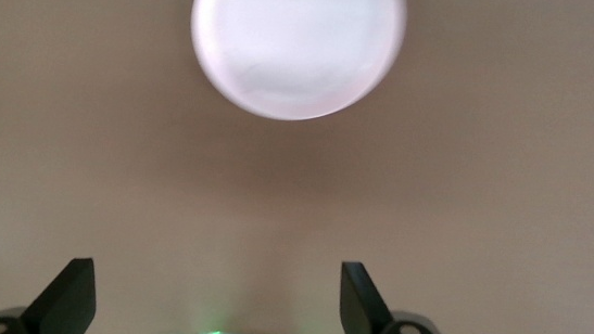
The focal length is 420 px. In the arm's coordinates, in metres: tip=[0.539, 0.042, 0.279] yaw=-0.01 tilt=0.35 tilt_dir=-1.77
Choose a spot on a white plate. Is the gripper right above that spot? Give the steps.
White plate: at (298, 18)
Spot straight below the gripper: (253, 53)
Gap right in the image ≈ 0.043 m
Gap up in the image ≈ 0.035 m
Image right, in the arm's axes = (cos(yaw), sin(yaw)) = (cos(-0.01), sin(-0.01)) = (1.000, -0.010)
Image up, in the arm's axes = (-sin(yaw), cos(yaw)) = (0.010, 1.000)
Move = gap right · image right + gap up · image up = 0.043 · (1.000, -0.010) + 0.035 · (0.010, 1.000) = (0.043, 0.035) m
New position = tip + move = (0.539, 0.042) + (0.043, 0.035) = (0.582, 0.077) m
Distance to move = √(0.043² + 0.035²) = 0.055 m
Lined up (within 0.02 m)? 0.055 ≥ 0.02, so no
